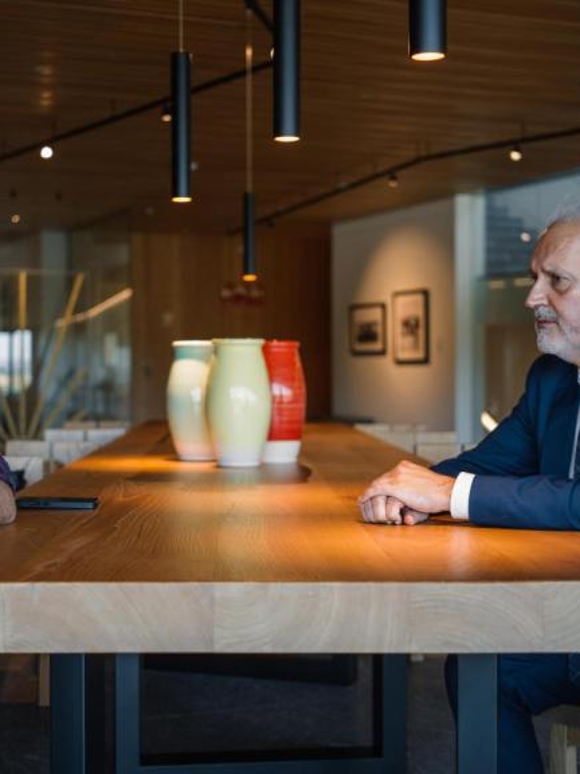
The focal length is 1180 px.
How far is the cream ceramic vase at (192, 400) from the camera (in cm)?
284.8
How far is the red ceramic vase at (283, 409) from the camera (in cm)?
284.4
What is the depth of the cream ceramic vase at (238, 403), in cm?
255.5
